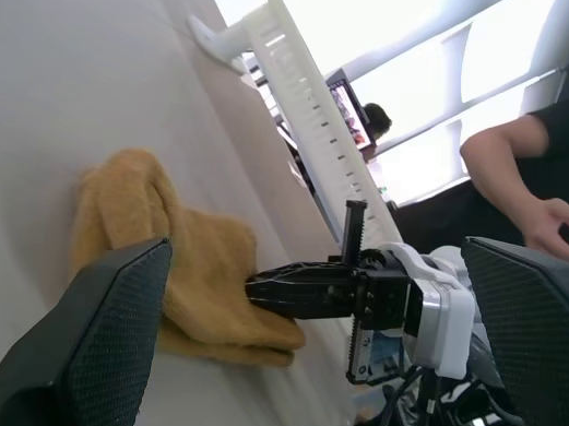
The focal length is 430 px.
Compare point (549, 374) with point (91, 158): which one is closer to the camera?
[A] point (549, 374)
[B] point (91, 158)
A
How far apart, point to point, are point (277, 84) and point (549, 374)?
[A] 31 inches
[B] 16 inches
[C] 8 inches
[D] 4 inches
B
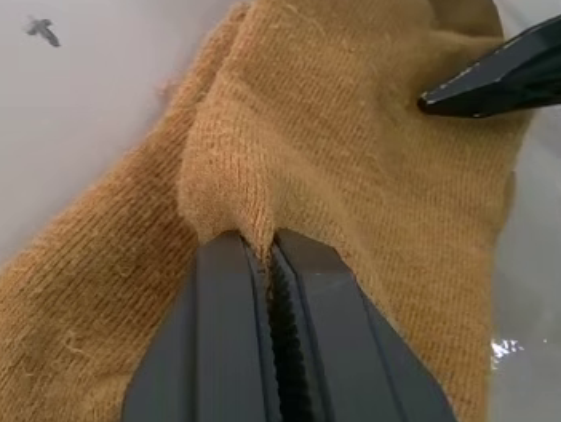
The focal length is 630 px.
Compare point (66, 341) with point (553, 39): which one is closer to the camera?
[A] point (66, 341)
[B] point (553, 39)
A
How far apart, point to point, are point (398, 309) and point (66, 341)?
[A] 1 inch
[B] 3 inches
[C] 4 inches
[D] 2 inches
B
